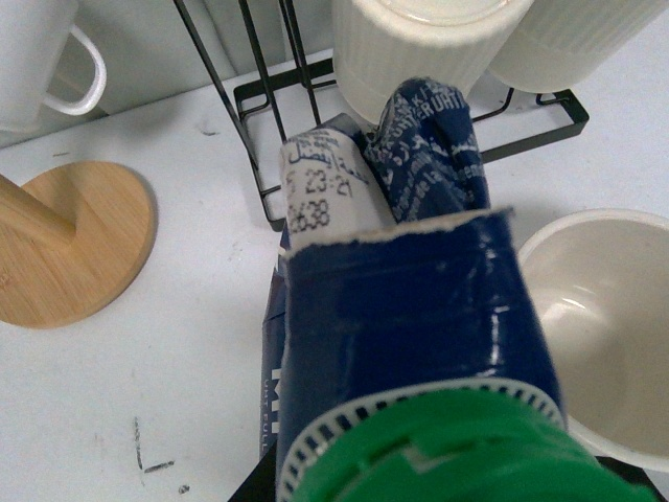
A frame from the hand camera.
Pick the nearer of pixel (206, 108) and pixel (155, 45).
pixel (155, 45)
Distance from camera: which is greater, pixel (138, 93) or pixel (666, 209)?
pixel (138, 93)
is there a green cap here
yes
